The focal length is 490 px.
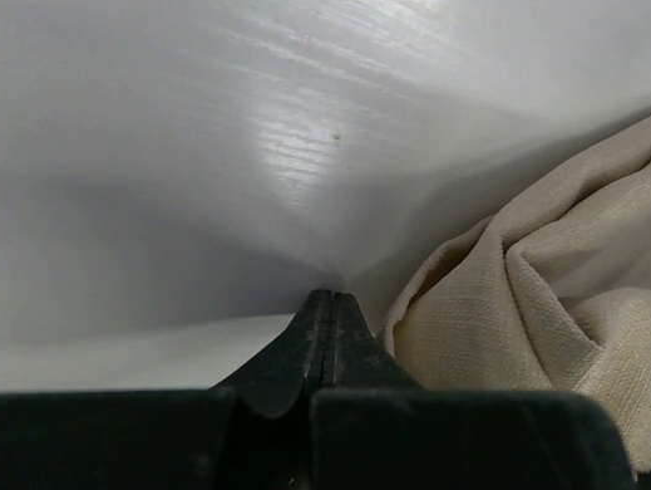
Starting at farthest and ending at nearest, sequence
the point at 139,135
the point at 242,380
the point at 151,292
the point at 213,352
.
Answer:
the point at 213,352
the point at 151,292
the point at 139,135
the point at 242,380

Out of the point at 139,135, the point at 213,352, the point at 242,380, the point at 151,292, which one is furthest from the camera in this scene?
the point at 213,352

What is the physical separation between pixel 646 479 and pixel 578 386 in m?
0.05

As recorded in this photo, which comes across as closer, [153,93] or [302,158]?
[153,93]

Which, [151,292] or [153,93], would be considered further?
[151,292]

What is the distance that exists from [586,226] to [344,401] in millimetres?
124

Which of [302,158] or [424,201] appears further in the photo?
[424,201]

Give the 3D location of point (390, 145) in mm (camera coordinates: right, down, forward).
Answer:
(17, -26, 128)

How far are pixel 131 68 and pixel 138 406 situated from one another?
79mm

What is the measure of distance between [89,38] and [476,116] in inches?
3.71

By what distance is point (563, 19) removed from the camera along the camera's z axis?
0.12m

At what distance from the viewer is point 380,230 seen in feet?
0.47

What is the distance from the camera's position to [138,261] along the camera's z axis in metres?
0.12

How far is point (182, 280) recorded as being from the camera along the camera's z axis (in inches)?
5.09

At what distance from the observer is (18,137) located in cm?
9.5

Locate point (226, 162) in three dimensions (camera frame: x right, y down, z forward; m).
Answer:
(-0.023, -0.019, 0.114)

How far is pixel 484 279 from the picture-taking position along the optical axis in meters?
0.13

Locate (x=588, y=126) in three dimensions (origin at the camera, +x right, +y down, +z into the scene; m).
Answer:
(0.084, -0.038, 0.152)

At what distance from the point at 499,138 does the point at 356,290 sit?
6.3cm

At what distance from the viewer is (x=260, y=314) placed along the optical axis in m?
0.15

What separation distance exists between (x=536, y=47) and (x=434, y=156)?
3.9 centimetres

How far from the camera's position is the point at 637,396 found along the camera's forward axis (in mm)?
119

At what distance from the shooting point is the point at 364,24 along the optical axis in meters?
0.11
